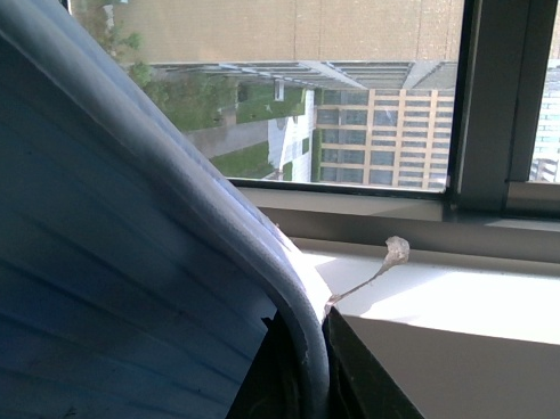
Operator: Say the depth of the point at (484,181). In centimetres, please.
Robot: 66.8 centimetres, roughly.
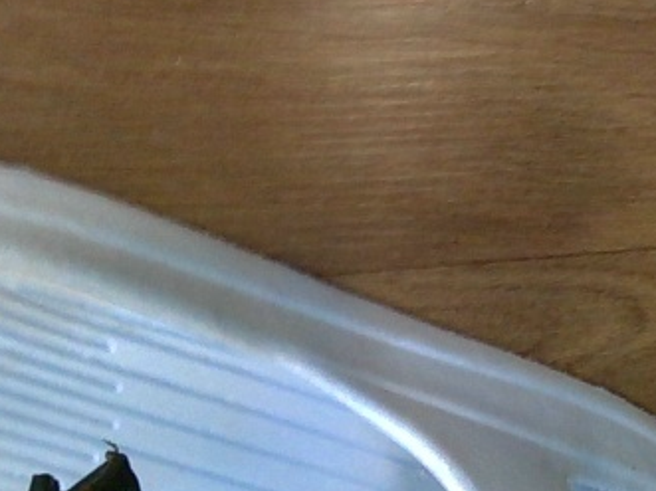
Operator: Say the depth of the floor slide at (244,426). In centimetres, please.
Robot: 15.0 centimetres, roughly.
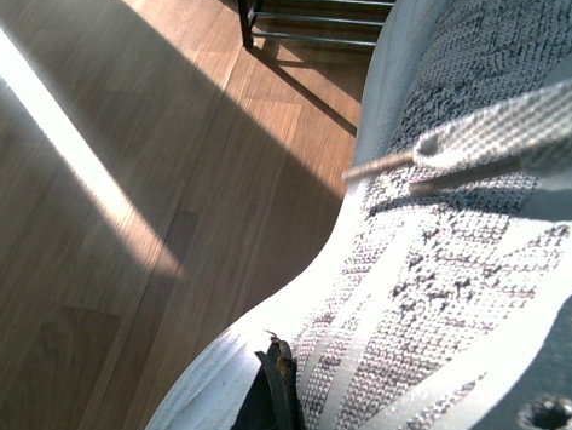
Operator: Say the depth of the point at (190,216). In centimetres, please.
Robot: 67.3 centimetres, roughly.
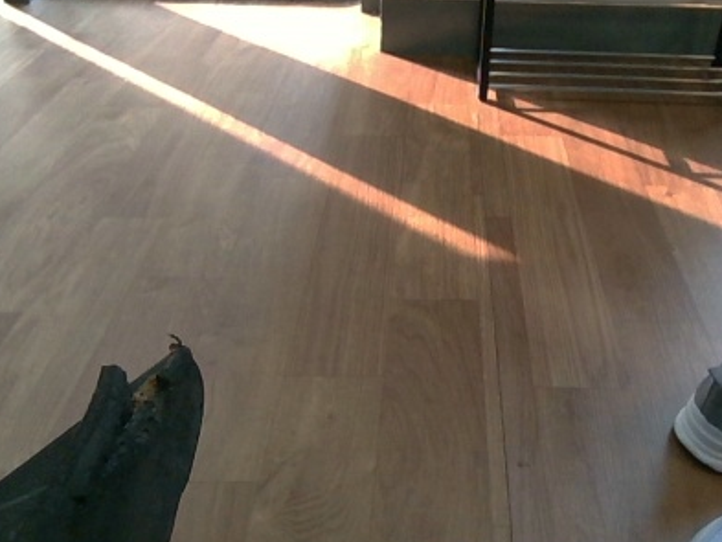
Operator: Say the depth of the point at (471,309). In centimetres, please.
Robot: 82.7 centimetres, roughly.
